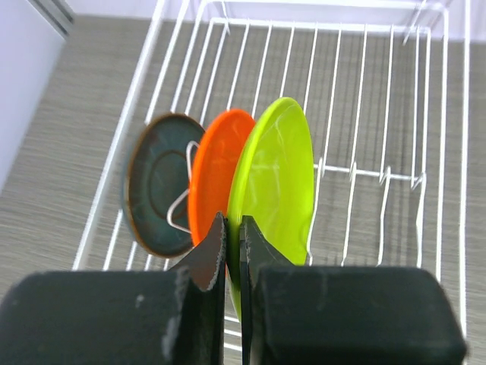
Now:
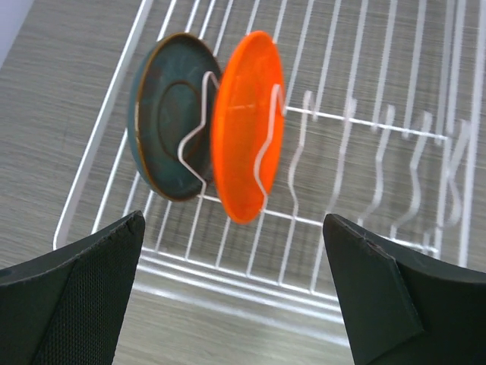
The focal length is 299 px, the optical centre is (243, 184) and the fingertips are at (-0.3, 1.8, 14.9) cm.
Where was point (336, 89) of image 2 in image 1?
[318, 136]
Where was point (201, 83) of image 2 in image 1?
[186, 152]
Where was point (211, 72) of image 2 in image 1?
[194, 142]
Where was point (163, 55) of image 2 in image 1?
[152, 133]
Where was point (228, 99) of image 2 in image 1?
[200, 172]
